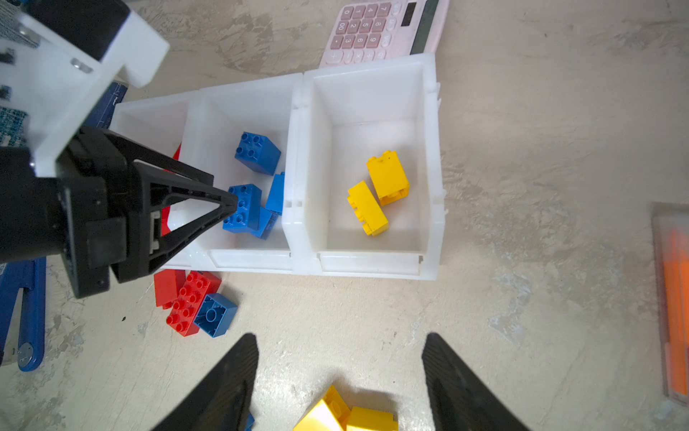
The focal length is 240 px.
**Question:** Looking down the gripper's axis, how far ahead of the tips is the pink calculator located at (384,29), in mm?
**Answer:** 291

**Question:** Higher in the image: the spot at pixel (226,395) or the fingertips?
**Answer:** the fingertips

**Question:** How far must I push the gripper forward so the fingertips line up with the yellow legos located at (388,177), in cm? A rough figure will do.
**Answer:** 17

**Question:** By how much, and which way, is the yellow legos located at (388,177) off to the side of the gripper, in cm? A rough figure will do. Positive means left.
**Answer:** -5

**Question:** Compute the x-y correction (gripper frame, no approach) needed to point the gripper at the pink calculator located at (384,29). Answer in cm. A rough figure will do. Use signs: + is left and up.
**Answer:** -6, 14

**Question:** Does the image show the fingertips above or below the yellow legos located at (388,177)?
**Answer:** below

